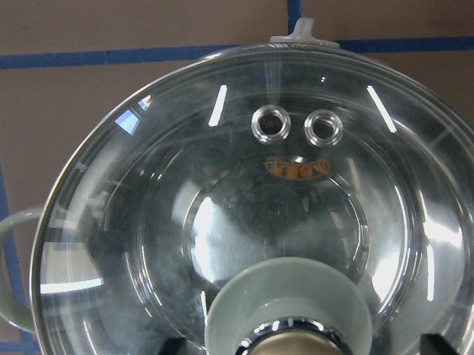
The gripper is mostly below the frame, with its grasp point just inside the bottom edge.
Question: Where do I need to move, side to side and up and down, to be pointing at the pot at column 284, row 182, in cm?
Answer: 0.4 centimetres to the left, 6.2 centimetres up

Question: The pot: still ahead of the fingertips after they advance 3.7 centimetres in the direction they face?
Answer: yes

